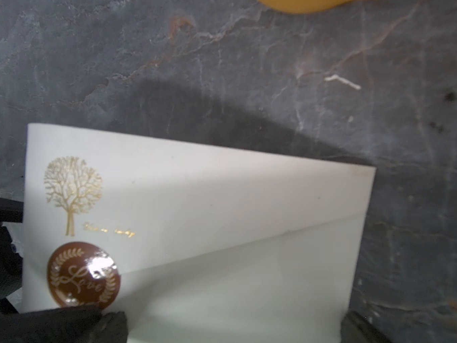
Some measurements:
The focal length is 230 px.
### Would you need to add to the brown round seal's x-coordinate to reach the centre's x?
Yes.

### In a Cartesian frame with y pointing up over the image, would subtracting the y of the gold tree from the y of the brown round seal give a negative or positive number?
Negative.

